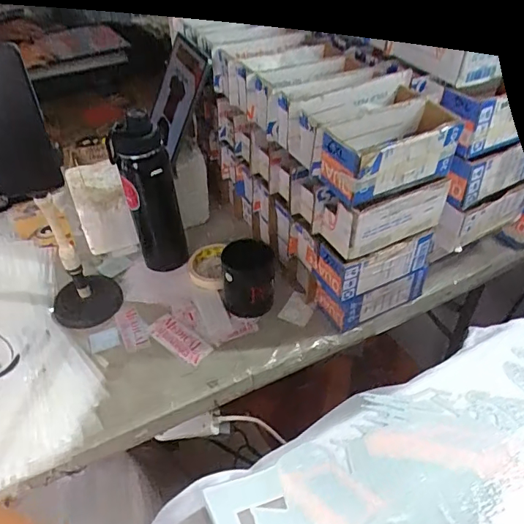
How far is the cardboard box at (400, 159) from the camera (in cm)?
55.3
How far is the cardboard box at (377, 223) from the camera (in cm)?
60.6
